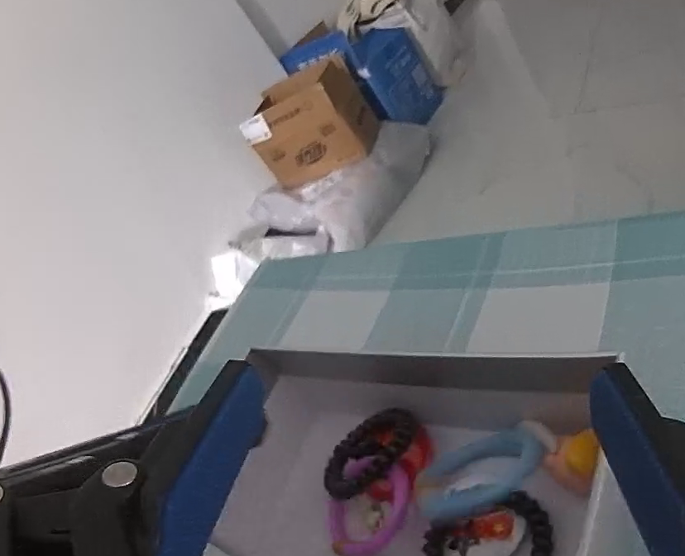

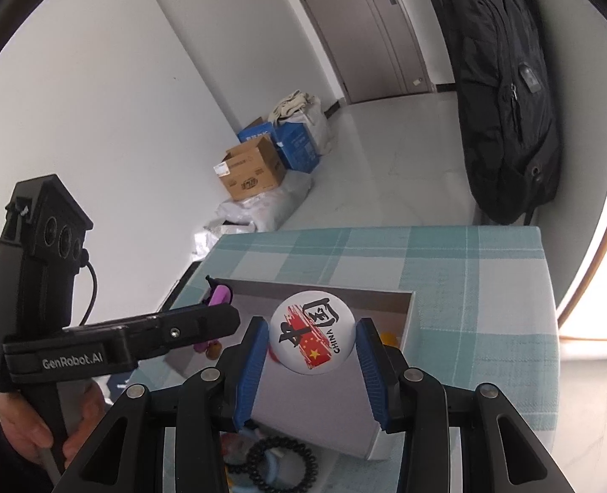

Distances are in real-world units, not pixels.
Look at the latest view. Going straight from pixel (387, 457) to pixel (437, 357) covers 0.08 metres.
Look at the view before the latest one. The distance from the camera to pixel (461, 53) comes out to 1.57 metres.
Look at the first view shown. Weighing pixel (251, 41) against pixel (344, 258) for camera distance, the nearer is pixel (344, 258).
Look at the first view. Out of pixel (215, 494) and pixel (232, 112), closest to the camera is pixel (215, 494).
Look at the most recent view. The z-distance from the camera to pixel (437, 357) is 0.16 metres.
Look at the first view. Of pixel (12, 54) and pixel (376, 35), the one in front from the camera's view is pixel (12, 54).
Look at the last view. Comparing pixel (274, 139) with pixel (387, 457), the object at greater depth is pixel (274, 139).
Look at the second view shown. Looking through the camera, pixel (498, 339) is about 0.14 metres away.
